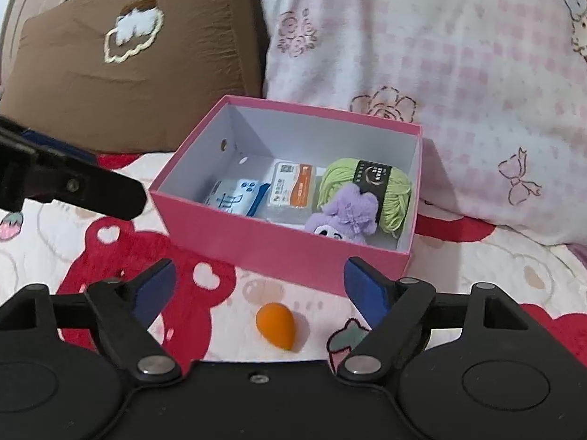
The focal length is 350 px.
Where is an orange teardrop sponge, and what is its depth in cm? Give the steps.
Pixel: (275, 325)
Edge pixels: (256, 326), (295, 326)
Apparent size = 295 - 256 = 39 px
True size ≈ 4.0 cm
Depth = focal length × true size / apparent size = 350 × 4.0 / 39 = 35.9 cm
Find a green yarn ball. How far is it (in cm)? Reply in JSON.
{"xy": [373, 188], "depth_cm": 39.9}
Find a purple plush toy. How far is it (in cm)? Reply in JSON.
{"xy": [342, 216], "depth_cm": 38.5}
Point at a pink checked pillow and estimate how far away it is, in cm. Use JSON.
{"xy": [471, 71], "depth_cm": 37.0}
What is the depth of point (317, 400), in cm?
4.9
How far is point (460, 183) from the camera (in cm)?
41.9
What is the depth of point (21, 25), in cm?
78.2
